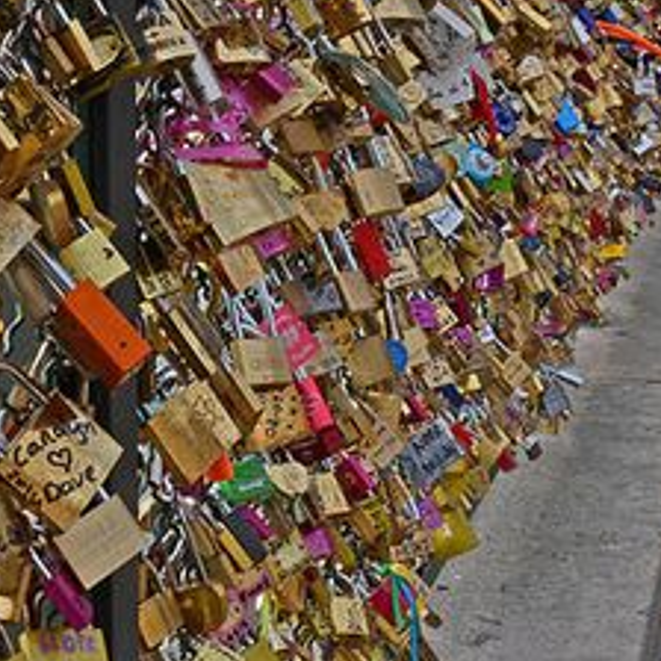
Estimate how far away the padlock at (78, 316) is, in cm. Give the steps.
Opposite edges: (23, 252), (136, 377)
Real size ≈ 13.2 cm
Size in pixels = sqrt((136 - 23)^2 + (377 - 252)^2) = 169 px
Focal length ≈ 1690 px
Distance from the camera = focal length * real size / size in pixels = 1690 * 13.2 / 169 = 132.0 cm
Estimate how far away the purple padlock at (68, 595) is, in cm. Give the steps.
Opposite edges: (48, 564), (85, 628)
Real size ≈ 5.7 cm
Size in pixels = sqrt((85 - 48)^2 + (628 - 564)^2) = 74 px
Distance from the camera = focal length * real size / size in pixels = 1690 * 5.7 / 74 = 130.2 cm
